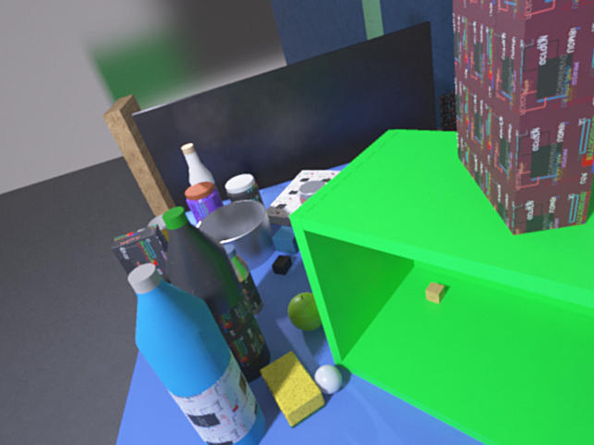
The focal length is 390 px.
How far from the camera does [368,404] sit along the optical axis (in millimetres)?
559

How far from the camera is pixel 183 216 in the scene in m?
0.504

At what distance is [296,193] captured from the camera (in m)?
1.076

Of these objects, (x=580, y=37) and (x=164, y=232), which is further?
(x=164, y=232)

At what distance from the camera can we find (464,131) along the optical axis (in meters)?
0.439

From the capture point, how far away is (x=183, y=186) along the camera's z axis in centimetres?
128.4

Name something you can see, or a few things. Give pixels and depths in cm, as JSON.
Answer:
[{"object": "ball", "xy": [328, 379], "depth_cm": 56.6}, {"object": "bottle", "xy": [194, 362], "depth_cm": 43.1}, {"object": "sponge", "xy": [292, 388], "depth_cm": 56.5}, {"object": "block", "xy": [286, 240], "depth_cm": 87.6}]

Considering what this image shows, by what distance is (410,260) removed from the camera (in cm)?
72.4

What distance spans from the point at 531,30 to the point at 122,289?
2732 millimetres

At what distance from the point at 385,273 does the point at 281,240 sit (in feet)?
0.962

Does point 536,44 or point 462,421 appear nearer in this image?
point 536,44

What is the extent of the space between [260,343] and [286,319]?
111mm

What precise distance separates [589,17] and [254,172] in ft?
3.582

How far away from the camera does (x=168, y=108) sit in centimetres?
115.0

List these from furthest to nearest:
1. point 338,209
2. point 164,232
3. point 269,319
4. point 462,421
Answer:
point 164,232 > point 269,319 > point 462,421 > point 338,209

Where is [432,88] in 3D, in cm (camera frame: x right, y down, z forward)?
(42.5, -42.1, 124.6)

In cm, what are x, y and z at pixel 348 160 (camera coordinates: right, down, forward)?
(17.2, -20.8, 132.8)

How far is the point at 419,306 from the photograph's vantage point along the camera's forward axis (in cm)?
66.1
